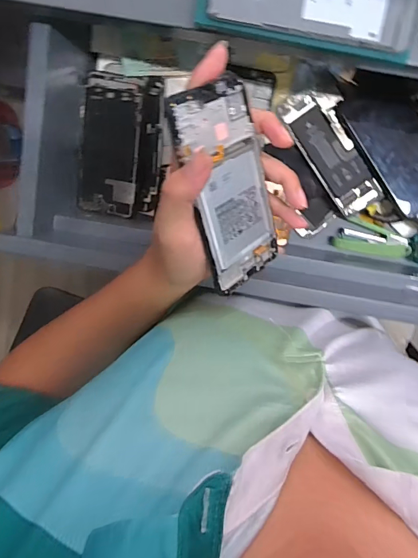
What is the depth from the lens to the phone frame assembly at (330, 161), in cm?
47.3
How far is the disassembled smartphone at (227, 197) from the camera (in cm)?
30.8
